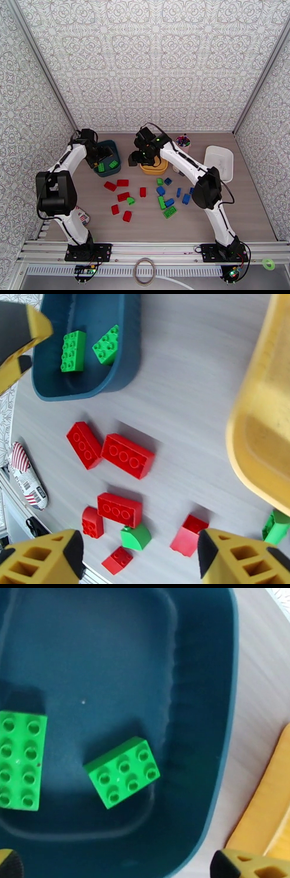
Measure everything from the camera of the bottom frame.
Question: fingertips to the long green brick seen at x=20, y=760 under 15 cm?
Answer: Yep

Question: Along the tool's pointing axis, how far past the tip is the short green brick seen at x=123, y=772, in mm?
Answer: 90 mm

